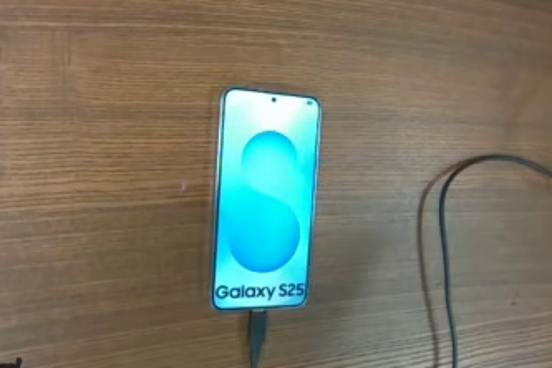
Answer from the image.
1. How wide is the phone at (272, 121), so I know how far to open the claw (cm)? A rough figure will do.
7cm
2. What's the biggest dimension of the phone at (272, 121) (cm)? A rough figure will do.
14cm
